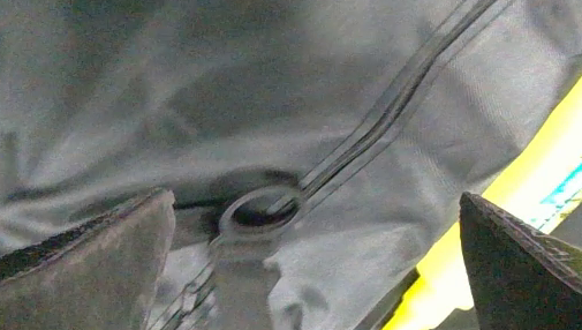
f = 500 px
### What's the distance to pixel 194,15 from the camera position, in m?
The camera sees pixel 194,15 at a depth of 0.166 m.

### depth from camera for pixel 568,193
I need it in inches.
In camera coordinates, pixel 568,193 has a depth of 8.9 in.

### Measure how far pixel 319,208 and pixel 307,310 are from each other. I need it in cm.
The 3D distance between pixel 319,208 and pixel 307,310 comes to 5.6 cm.

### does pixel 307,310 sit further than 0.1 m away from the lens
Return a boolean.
true

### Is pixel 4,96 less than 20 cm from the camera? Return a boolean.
true

